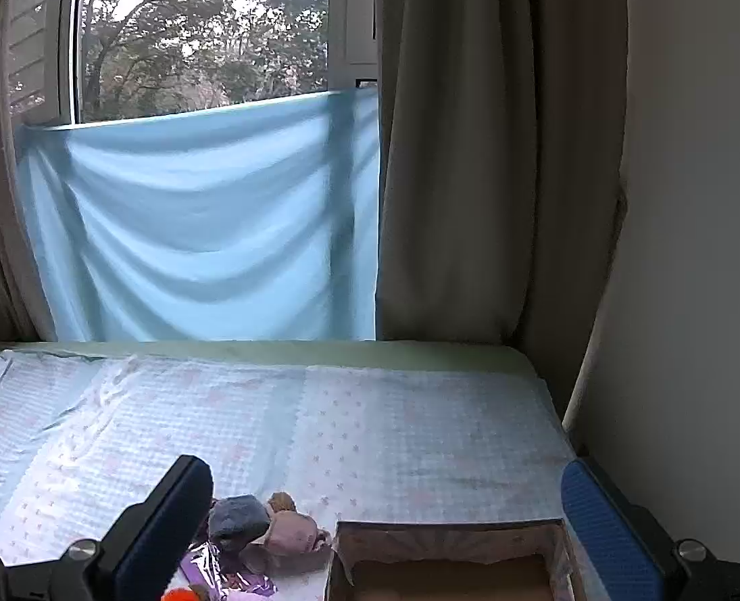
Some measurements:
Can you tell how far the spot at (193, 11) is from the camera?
The spot at (193, 11) sits 89.2 cm from the camera.

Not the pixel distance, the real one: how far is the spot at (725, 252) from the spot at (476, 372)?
The spot at (476, 372) lies at a distance from the spot at (725, 252) of about 60.0 cm.

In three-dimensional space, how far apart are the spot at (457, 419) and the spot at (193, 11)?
The segment joining the spot at (457, 419) and the spot at (193, 11) has a length of 127.2 cm.

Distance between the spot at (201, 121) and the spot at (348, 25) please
Between the spot at (201, 121) and the spot at (348, 25), the distance is 47.1 cm.

